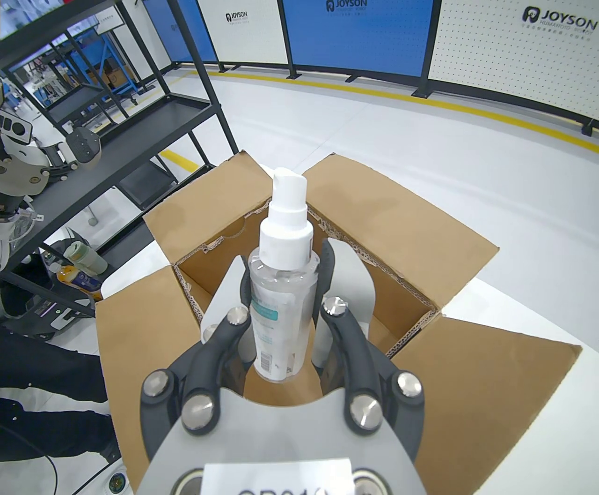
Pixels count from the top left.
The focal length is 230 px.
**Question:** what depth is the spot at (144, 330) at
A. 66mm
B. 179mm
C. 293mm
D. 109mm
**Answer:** C

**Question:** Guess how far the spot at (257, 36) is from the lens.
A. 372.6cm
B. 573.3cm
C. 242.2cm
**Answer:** C

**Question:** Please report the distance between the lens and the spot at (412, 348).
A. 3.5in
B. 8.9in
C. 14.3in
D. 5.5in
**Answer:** B

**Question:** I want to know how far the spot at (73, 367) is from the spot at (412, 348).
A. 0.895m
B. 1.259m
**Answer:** A

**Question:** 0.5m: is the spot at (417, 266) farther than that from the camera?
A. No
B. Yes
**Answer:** A

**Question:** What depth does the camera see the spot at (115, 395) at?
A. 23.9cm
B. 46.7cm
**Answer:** A

